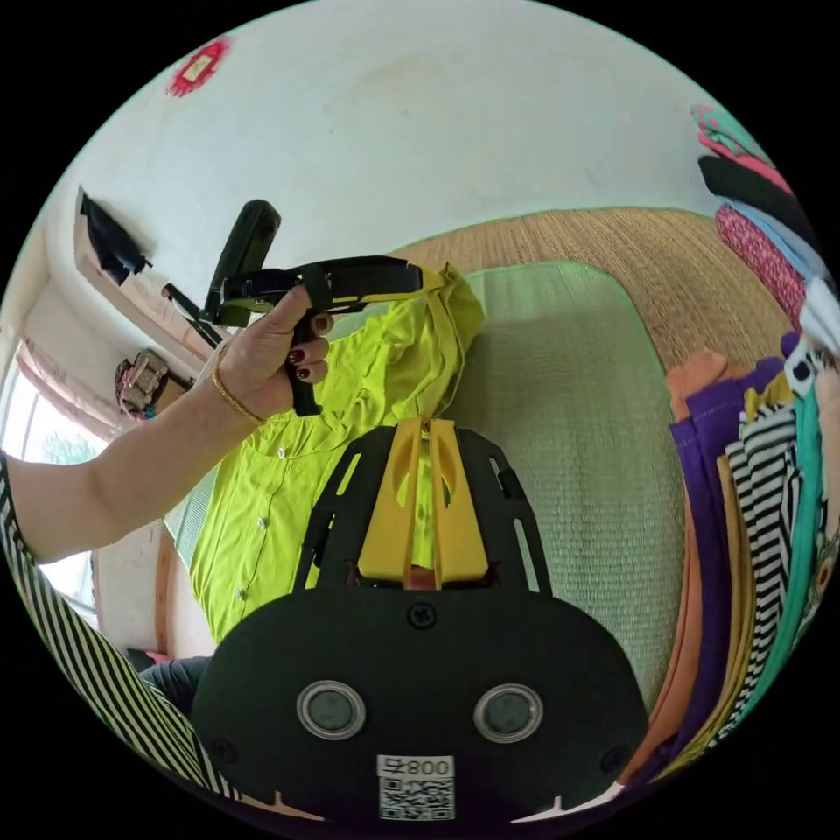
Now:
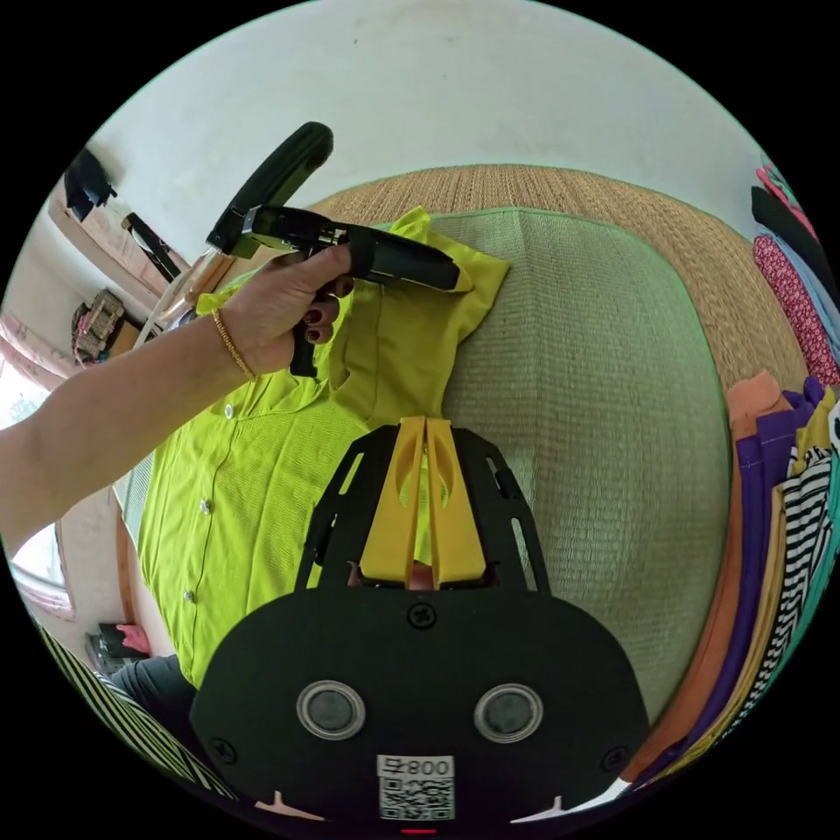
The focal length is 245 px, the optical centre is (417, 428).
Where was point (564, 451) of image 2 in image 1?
[510, 457]
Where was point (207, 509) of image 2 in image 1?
[263, 525]
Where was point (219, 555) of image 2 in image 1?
[270, 558]
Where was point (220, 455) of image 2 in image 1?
[274, 485]
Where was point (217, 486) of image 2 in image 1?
[272, 506]
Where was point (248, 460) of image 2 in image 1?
[297, 486]
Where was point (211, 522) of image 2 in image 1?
[266, 535]
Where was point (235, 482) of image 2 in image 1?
[287, 502]
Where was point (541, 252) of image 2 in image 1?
[500, 308]
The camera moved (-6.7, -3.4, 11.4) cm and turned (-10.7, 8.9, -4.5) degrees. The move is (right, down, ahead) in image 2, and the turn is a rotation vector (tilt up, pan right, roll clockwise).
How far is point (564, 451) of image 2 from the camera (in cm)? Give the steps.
In image 1: (510, 457)
Lens distortion: too large to triangulate
Depth by eye: about 20.5 cm
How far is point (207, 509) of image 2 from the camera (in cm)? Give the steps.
In image 1: (263, 525)
Lens distortion: too large to triangulate
Depth by eye: about 29.4 cm
